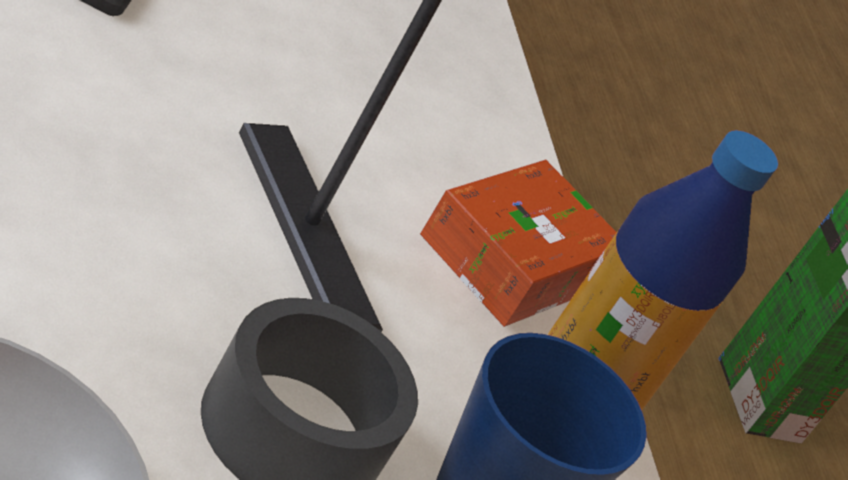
### The bottle seen at (669, 267) from the box seen at (518, 239), distance?
Options: 15.7 cm | 9.5 cm
15.7 cm

### Estimate depth: the spot at (593, 136).
Options: 295.3 cm | 64.3 cm | 137.8 cm
295.3 cm

### Tell me the distance between the camera and the box seen at (518, 239).
Options: 115.9 cm | 211.1 cm
115.9 cm

### Depth of the bottle seen at (669, 267) from the viewer?
Options: 101.9 cm | 60.0 cm
101.9 cm

### Farther one, the spot at (350, 105) or the spot at (662, 274)?
Options: the spot at (662, 274) | the spot at (350, 105)
the spot at (350, 105)

